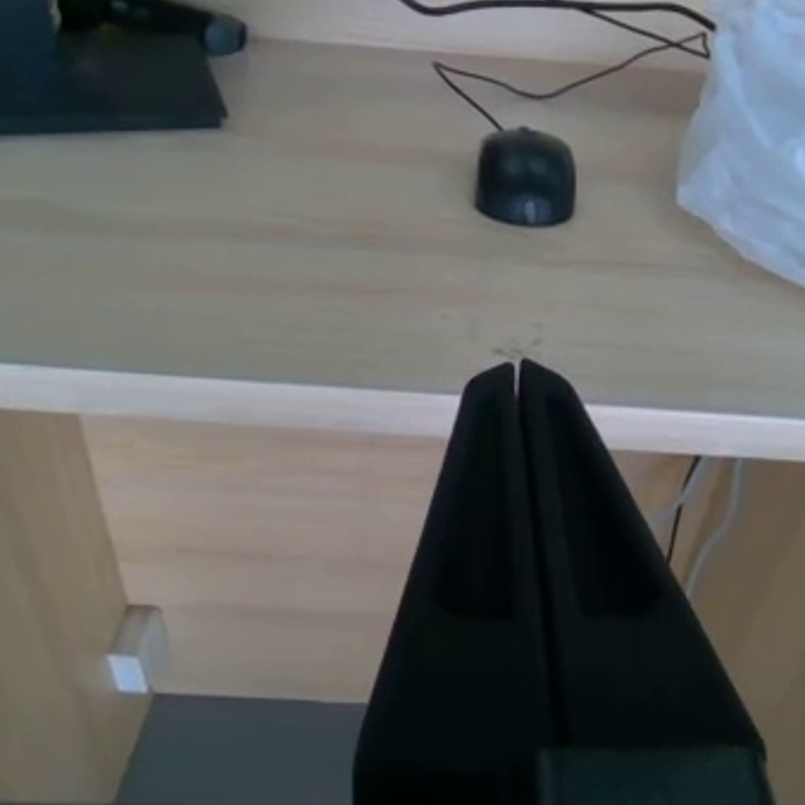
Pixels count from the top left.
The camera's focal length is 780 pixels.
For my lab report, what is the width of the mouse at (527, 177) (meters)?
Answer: About 0.052 meters
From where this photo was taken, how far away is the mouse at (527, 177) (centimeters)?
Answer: About 40.1 centimeters
